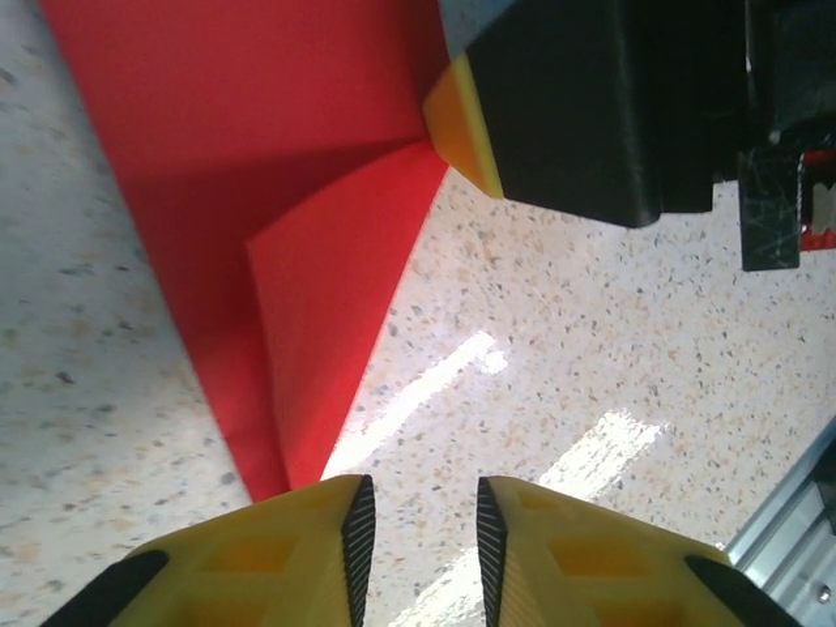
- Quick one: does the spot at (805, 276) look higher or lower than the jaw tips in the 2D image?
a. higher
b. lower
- a.
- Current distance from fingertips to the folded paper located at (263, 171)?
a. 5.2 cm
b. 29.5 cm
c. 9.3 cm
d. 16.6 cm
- c.
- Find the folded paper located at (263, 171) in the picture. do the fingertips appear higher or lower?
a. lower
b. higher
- a.
